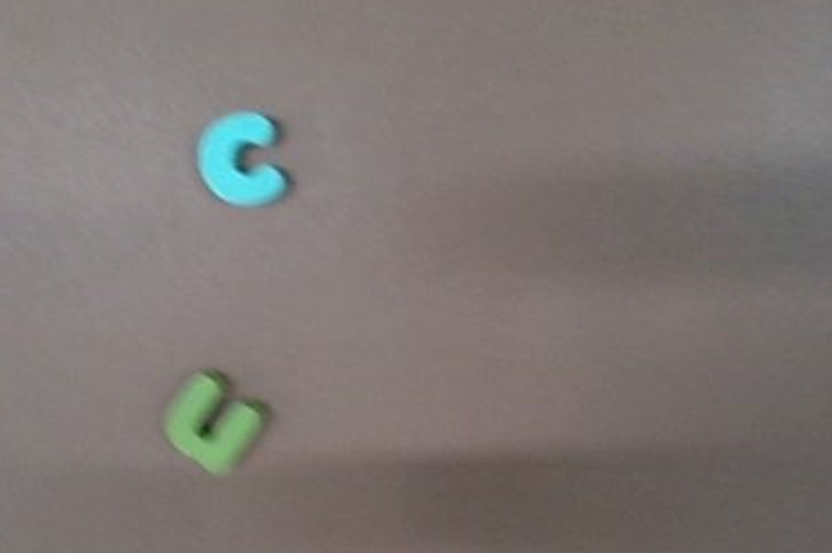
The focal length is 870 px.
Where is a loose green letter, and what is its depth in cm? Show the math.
Position in the image: (217, 424)
Edges: (175, 395), (250, 449)
Size in pixels = √((250 - 175)² + (449 - 395)²) = 92 px
Physical size ≈ 2.8 cm
Depth = focal length × physical size / size in pixels = 870 × 2.8 / 92 = 26.5 cm
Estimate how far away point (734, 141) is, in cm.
23.3
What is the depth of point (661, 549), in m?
0.253
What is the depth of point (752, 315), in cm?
23.9
